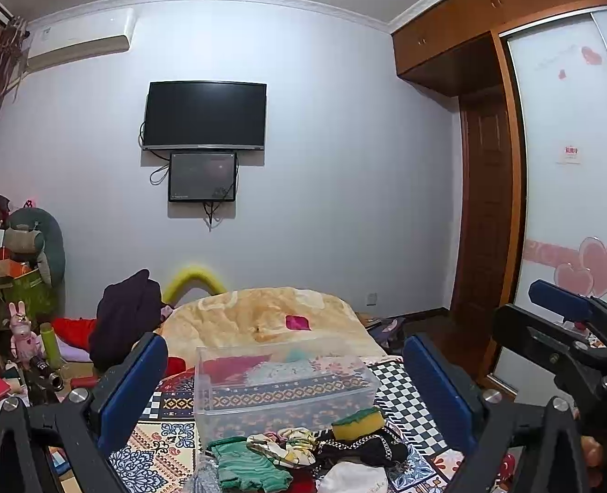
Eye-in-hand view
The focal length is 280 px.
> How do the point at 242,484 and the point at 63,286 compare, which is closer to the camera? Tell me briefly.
Looks like the point at 242,484.
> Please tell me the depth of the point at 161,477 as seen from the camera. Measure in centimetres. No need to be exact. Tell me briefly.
23 centimetres, roughly.
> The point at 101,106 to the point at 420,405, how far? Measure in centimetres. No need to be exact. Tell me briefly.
Approximately 206 centimetres.
